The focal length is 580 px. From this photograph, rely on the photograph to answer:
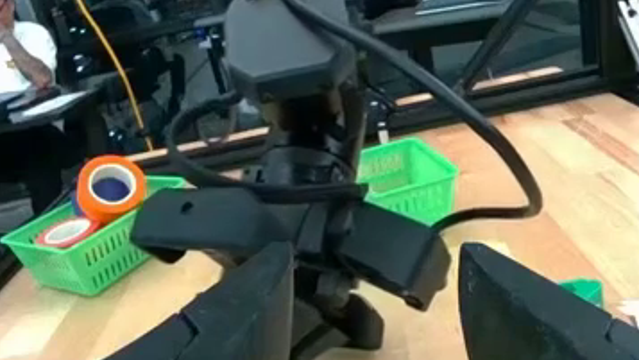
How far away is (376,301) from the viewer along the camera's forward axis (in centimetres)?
43.6

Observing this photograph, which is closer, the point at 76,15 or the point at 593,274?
the point at 593,274

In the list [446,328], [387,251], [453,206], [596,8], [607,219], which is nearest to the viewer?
[387,251]

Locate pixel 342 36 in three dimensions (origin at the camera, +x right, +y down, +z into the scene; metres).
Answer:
(0.010, -0.061, 0.247)

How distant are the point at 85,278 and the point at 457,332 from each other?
334 millimetres

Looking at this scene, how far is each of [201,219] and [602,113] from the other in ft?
1.985

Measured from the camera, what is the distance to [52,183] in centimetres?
246.9

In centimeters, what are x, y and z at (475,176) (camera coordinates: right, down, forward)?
(16.4, -0.4, 61.0)

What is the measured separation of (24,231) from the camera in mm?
576

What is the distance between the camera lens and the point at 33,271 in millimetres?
569

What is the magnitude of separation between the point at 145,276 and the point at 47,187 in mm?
2169

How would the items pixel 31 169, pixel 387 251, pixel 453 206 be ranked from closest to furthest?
pixel 387 251 < pixel 453 206 < pixel 31 169

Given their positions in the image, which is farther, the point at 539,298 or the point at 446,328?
the point at 446,328

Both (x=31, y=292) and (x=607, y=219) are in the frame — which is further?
(x=31, y=292)

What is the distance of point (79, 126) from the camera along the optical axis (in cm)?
234.7

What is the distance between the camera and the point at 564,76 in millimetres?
786

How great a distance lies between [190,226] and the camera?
25.3 cm

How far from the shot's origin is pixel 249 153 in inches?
32.08

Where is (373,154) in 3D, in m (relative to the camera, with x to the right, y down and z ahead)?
(0.057, -0.027, 0.617)

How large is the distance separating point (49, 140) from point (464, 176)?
220.6cm

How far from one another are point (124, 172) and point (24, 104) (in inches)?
75.04

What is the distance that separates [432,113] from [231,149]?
29.0 cm

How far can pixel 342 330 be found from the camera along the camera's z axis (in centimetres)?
31.8
